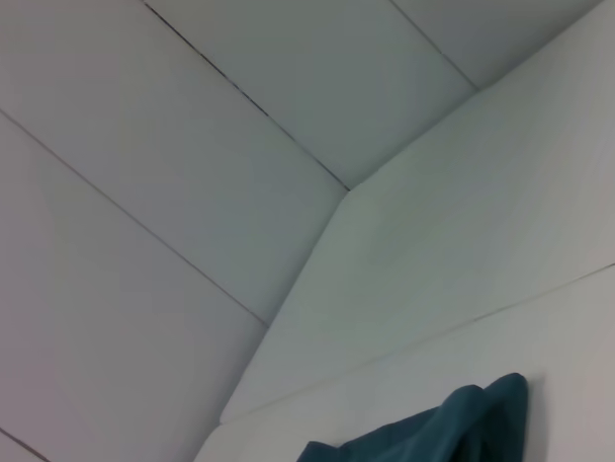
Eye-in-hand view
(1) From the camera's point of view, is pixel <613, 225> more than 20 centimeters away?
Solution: Yes.
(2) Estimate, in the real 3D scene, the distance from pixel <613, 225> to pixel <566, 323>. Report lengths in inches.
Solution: 3.9 inches.
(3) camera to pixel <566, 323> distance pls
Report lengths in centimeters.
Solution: 45.0 centimeters.
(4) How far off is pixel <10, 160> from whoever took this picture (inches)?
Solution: 39.6 inches.
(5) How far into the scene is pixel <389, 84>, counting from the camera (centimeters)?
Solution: 116.2 centimeters.
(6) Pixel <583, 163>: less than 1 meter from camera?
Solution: Yes.
